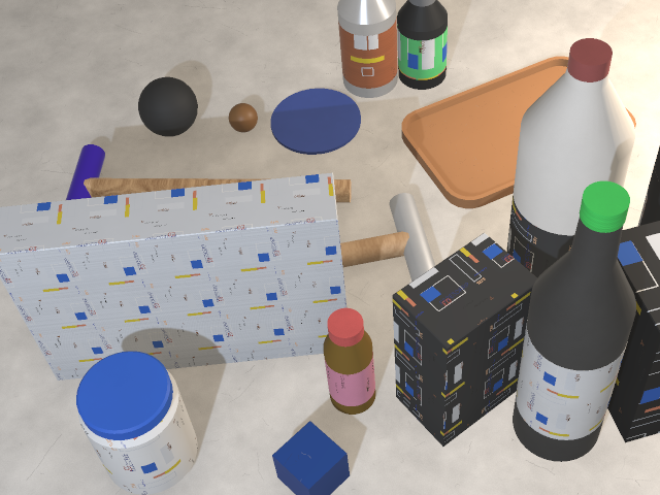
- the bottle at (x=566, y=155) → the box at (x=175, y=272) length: 329 millimeters
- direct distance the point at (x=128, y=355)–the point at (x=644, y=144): 603 millimeters
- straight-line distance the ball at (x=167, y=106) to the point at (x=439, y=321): 469 millimeters
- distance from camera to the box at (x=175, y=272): 817 millimeters
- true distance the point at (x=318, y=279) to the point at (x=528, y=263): 183 millimeters
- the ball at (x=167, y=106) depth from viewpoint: 1078 millimeters
